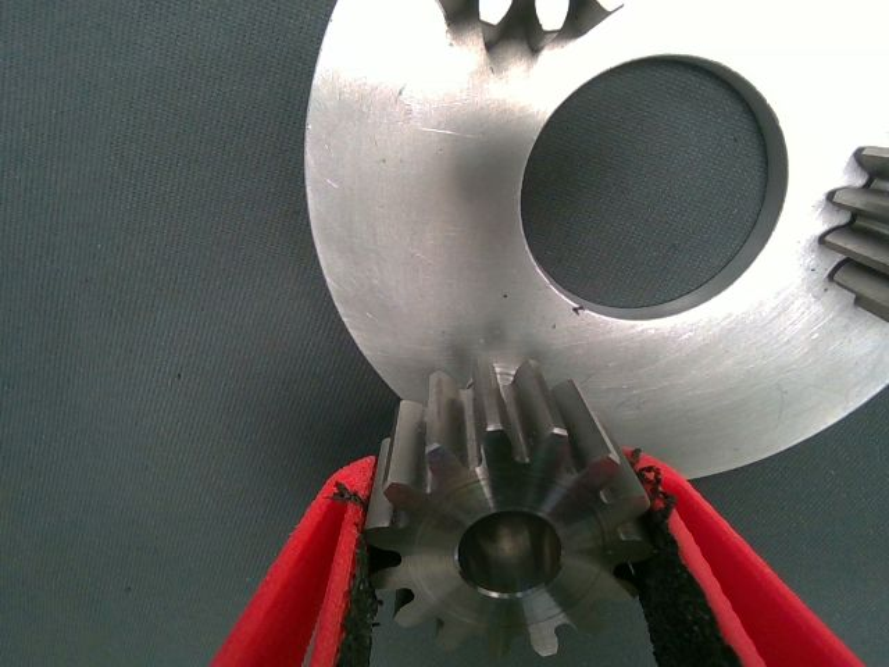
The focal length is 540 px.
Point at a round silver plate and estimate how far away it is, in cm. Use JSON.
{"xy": [417, 250], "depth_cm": 11.0}
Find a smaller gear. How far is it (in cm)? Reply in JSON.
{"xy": [502, 545], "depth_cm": 8.1}
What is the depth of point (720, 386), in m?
0.12
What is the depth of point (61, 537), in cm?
15.4
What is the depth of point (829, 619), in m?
0.15
